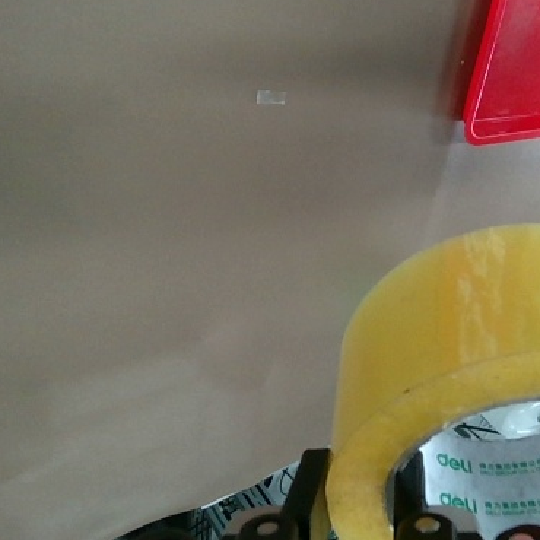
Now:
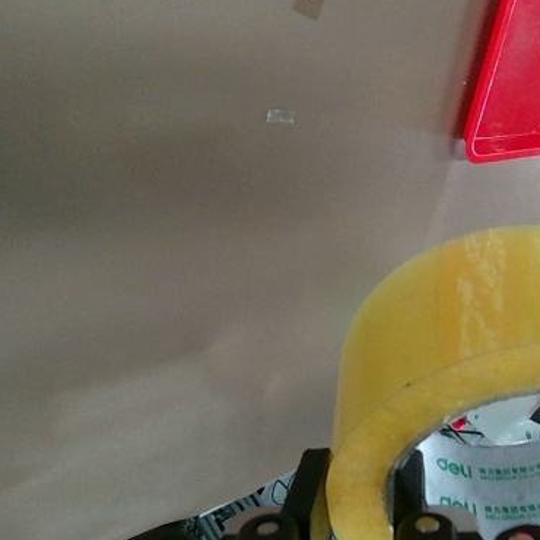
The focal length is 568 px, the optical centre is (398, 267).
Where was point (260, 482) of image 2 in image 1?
[265, 472]
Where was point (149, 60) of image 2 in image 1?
[131, 39]
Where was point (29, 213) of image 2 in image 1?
[11, 200]
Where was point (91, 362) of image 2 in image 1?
[83, 353]
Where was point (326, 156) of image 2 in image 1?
[320, 139]
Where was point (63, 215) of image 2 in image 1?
[47, 201]
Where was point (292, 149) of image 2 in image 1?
[284, 132]
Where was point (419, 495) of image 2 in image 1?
on the gripper
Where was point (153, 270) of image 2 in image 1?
[144, 258]
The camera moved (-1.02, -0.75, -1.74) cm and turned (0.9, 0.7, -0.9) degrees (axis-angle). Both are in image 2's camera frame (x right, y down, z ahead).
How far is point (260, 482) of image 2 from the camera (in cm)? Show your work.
In image 1: (265, 472)
Lens distortion: small
Corrected for the turn = (265, 472) rotated by (-0.9, -0.7, 0.9) degrees = (254, 481)
Shift in x = 254 - 260 = -6 px, too small to triangulate
Estimated depth ≈ 93.6 cm
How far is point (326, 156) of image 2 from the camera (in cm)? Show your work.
In image 1: (320, 139)
Lens distortion: small
Corrected for the turn = (320, 139) rotated by (-0.9, -0.7, 0.9) degrees = (315, 147)
Shift in x = 315 - 326 = -11 px
Pixels from centre = 315 - 398 = -83 px
Depth = (focal length · move right - pixels from centre · move ahead) / shift = (568 · (-1.02) - (-83) · (-1.74)) / (-11) = (-579.36 - 144.42) / (-11) = -723.78 / (-11) = 65.8 cm
